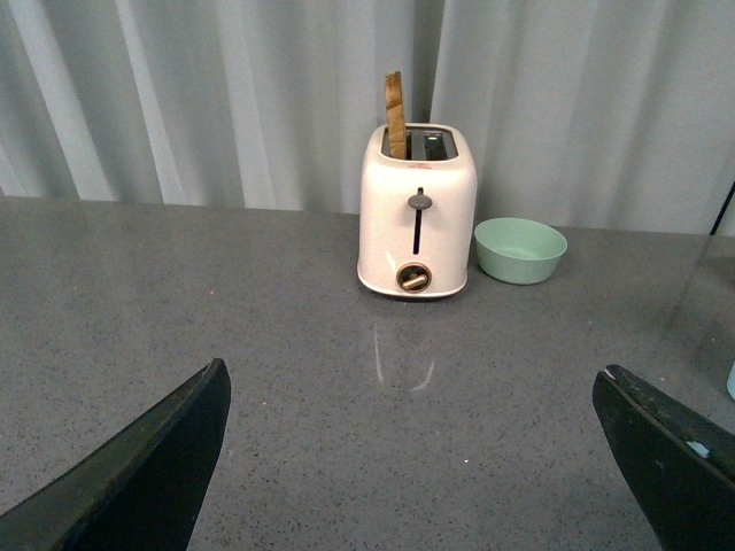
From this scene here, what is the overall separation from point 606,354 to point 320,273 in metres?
0.354

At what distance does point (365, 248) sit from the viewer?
0.531 meters

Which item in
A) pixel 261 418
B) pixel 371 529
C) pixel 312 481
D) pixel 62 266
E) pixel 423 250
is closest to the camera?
pixel 371 529

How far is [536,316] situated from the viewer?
0.540 m

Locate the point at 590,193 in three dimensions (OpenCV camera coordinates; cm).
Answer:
(36.1, -14.3, 73.5)

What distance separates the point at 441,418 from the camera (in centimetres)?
40.3

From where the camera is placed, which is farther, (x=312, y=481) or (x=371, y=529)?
(x=312, y=481)

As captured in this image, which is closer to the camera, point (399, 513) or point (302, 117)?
point (399, 513)

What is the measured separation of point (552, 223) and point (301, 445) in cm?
58.3

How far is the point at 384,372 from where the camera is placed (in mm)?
453

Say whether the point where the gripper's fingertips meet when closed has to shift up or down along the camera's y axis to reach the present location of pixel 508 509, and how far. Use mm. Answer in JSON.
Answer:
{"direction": "down", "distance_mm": 144}

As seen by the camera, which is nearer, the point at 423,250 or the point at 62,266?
the point at 423,250

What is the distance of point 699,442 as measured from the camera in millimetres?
73

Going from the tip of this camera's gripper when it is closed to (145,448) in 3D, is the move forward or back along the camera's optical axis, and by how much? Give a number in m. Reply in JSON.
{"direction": "back", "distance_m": 0.030}

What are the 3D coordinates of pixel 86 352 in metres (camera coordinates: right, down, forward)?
(-0.293, 0.074, 0.475)

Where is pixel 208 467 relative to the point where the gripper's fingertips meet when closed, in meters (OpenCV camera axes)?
(-0.040, 0.016, -0.011)

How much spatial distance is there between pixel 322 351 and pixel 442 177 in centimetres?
22.0

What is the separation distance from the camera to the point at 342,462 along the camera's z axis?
1.195 feet

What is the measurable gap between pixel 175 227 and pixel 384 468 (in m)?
0.552

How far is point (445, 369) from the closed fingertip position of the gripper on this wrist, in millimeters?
370

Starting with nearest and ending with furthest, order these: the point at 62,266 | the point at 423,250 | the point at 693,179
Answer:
the point at 423,250, the point at 62,266, the point at 693,179

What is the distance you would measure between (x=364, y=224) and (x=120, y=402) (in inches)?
11.90

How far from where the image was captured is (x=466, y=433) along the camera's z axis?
15.36 inches

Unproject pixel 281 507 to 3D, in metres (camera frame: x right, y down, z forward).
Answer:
(-0.062, 0.164, 0.331)

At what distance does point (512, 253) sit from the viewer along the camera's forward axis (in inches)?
26.31

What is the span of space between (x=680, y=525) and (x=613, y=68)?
0.711 meters

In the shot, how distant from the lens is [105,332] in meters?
0.503
